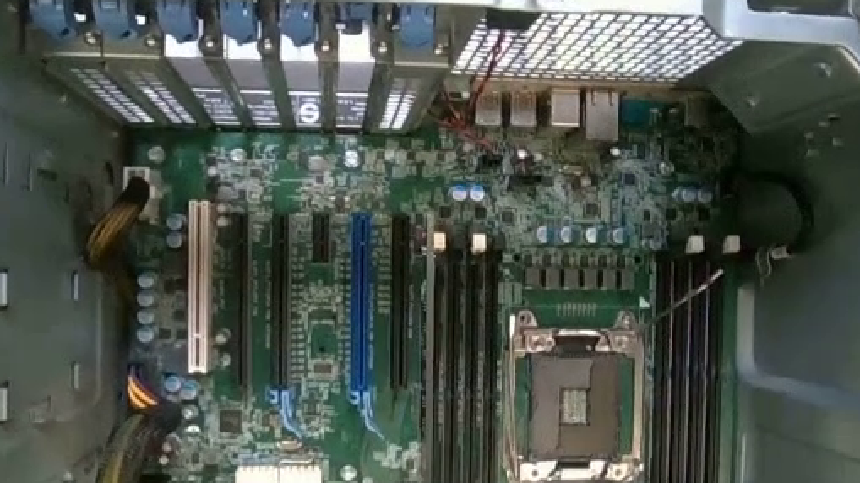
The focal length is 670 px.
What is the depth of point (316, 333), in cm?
34.9
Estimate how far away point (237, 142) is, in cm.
34.4
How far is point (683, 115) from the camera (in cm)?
35.1
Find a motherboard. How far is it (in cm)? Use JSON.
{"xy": [369, 313], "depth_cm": 34.7}
